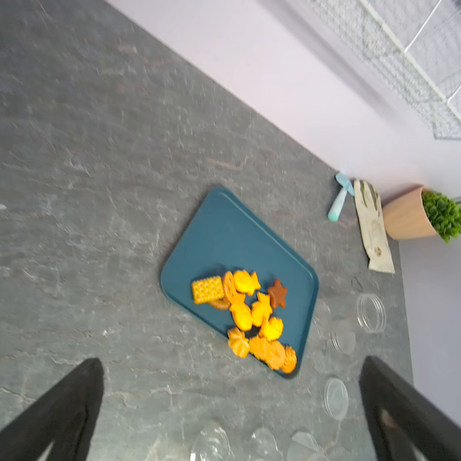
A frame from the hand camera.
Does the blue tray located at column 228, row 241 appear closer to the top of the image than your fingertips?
yes
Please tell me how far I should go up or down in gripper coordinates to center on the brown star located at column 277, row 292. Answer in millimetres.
down 227
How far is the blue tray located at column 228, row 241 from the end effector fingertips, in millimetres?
375
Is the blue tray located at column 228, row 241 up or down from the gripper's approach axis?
down
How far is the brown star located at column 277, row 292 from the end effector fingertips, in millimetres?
397
